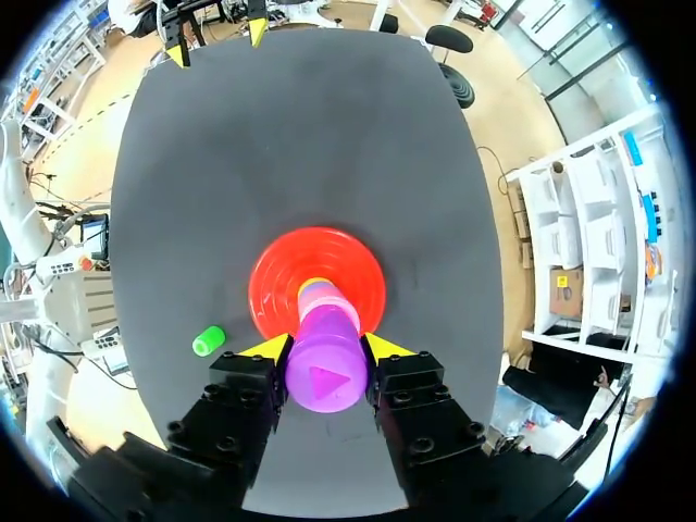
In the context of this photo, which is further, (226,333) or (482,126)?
(482,126)

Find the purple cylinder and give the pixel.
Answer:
(323, 374)

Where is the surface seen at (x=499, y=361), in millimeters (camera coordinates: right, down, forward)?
(308, 201, 314)

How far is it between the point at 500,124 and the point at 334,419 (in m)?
2.056

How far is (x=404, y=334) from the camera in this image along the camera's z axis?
0.299 meters

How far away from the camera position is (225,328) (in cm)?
27.4

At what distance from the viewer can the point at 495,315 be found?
0.317 m

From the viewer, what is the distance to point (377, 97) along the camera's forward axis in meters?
0.318

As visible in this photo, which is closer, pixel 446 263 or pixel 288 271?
pixel 288 271

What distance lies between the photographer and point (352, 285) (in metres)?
0.274

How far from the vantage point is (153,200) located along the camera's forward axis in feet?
0.887

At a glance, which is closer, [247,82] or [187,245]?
[187,245]

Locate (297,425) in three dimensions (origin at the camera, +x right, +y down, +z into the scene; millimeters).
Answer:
(-56, 258, 272)

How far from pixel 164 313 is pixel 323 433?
300 millimetres

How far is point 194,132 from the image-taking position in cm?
28.3

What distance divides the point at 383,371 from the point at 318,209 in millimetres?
245

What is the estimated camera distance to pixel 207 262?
0.277 metres

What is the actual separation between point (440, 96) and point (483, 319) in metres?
0.417
